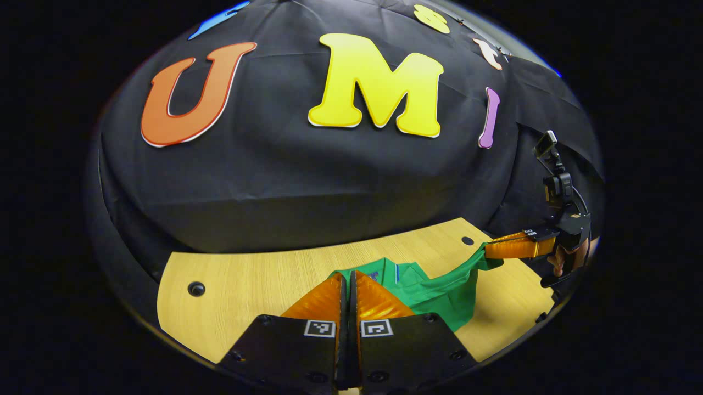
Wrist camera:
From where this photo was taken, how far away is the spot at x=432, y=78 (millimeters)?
317
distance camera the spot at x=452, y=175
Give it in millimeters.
499
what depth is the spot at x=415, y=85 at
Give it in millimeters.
317
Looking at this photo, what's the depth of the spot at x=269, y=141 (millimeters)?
280
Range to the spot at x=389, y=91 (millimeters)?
309
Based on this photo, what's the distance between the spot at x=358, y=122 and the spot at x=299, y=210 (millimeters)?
248
